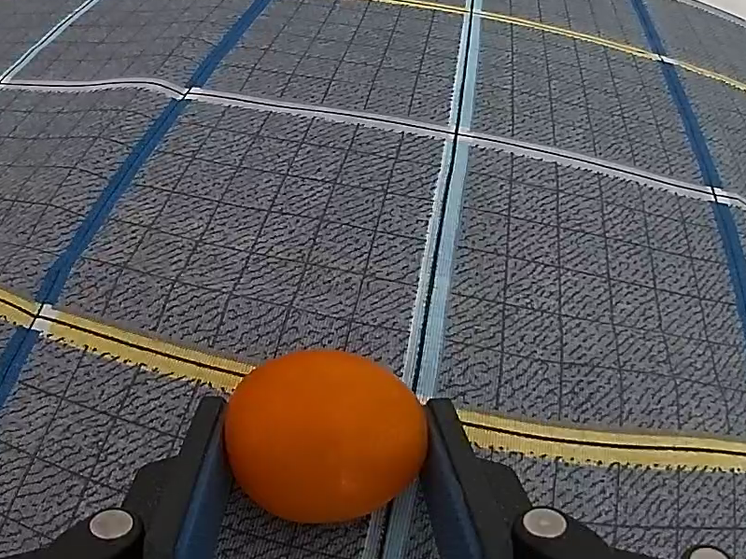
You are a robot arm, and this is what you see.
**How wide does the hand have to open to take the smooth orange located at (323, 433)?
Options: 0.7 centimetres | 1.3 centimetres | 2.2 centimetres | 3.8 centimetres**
3.8 centimetres

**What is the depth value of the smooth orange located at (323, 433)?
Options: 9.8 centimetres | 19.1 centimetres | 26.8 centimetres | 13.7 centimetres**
9.8 centimetres

